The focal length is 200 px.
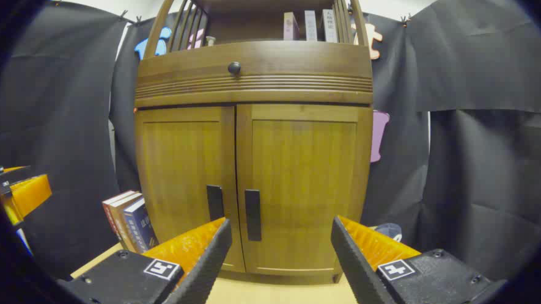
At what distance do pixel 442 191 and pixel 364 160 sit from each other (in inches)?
31.52

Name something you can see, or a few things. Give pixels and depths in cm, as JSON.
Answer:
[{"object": "shoe cabinet", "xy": [252, 165], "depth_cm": 40.0}]

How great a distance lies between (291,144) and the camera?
38.2cm

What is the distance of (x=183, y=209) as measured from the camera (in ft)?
1.454

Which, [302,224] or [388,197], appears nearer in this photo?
[302,224]

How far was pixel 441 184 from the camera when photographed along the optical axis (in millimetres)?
710

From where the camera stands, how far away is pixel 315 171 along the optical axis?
38.5 cm

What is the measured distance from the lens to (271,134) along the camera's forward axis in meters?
0.384

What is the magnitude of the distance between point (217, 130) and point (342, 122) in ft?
0.842

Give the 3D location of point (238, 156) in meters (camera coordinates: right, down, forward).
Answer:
(-0.068, 0.011, 0.401)

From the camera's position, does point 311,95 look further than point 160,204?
No

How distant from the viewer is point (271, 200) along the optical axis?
40.9 cm

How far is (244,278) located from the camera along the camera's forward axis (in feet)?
1.677

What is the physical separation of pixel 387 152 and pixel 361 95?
2.440 feet

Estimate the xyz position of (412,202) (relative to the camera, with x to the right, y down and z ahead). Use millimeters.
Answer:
(849, 357, 905)

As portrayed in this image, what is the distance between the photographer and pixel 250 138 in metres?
0.391

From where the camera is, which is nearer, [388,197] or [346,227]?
[346,227]

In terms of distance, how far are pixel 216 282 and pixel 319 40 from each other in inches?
39.13
